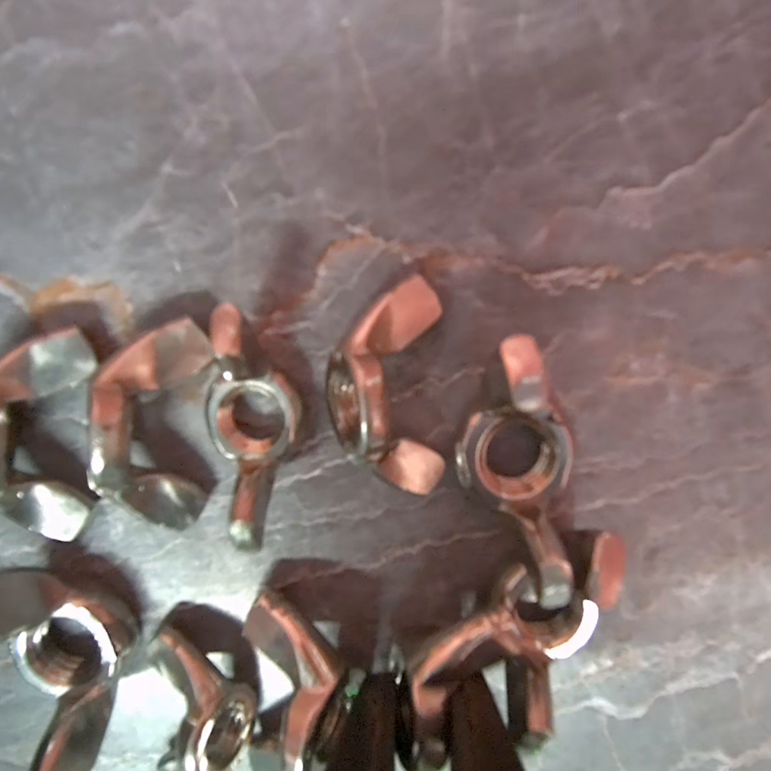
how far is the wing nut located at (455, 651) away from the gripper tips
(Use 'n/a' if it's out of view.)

14 mm

